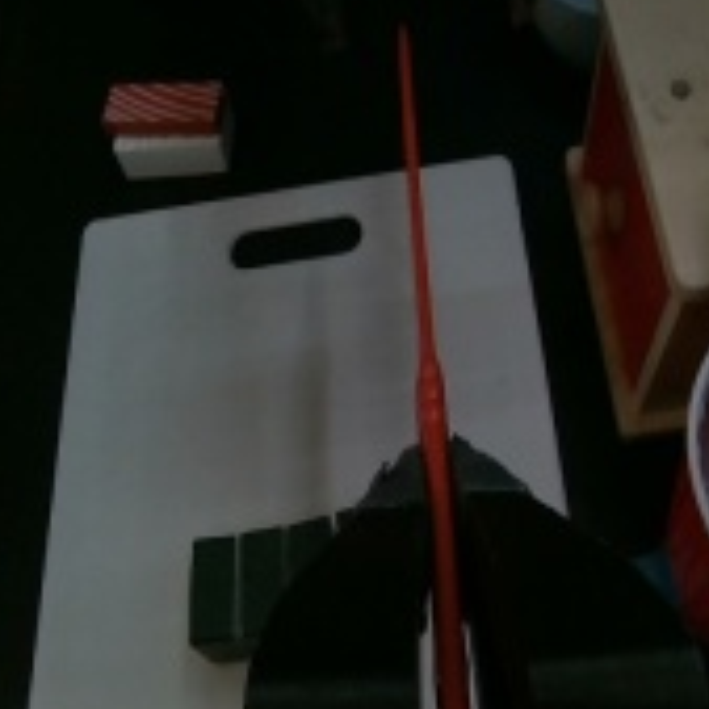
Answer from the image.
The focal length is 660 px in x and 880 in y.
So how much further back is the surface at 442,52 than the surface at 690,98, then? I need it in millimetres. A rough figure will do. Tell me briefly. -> 189 mm behind.
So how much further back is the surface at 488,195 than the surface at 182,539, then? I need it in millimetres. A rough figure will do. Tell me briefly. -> 62 mm behind.
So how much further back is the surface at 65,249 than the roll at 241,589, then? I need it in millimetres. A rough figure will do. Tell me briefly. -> 138 mm behind.
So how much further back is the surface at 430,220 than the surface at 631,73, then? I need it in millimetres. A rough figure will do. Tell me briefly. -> 120 mm behind.
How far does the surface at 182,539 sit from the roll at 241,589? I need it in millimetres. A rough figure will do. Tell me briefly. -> About 60 mm.
